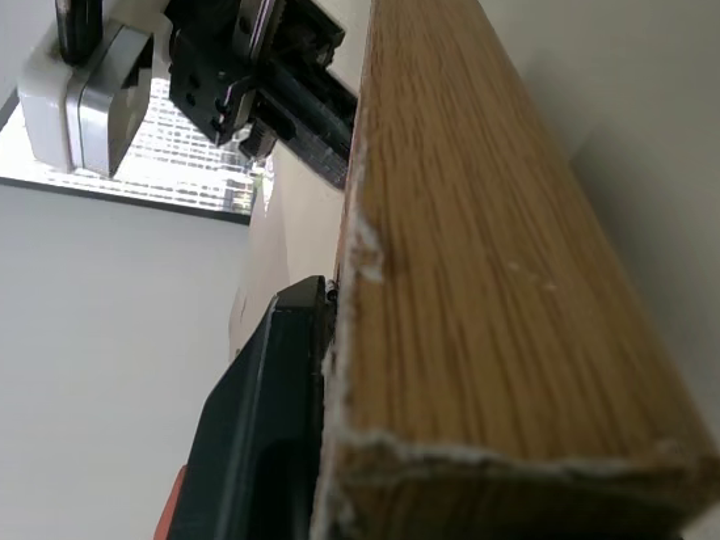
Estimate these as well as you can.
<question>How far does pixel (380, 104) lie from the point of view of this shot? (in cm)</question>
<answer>8.7 cm.</answer>
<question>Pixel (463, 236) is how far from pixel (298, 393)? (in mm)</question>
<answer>28 mm.</answer>
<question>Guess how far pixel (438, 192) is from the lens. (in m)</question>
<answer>0.070 m.</answer>
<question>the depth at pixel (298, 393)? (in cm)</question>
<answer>6.5 cm.</answer>
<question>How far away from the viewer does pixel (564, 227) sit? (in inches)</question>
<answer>2.8 in.</answer>
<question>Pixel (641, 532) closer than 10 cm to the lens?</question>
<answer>Yep.</answer>
